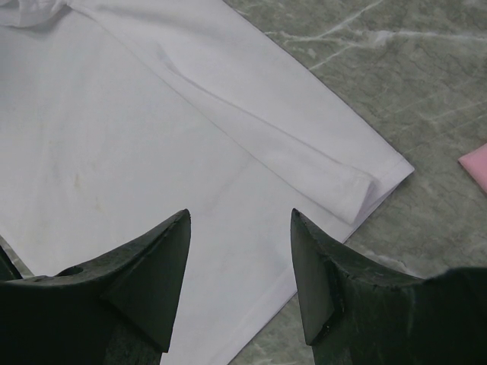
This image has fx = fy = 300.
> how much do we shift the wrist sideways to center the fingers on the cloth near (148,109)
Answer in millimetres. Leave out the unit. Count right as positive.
-95
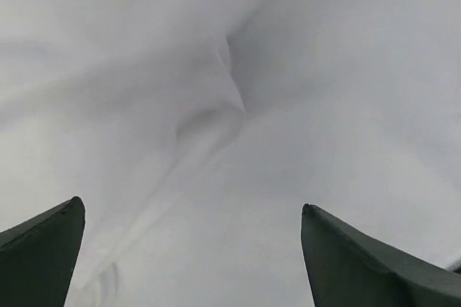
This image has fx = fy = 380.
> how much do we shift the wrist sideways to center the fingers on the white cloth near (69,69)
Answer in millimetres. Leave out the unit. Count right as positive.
-69
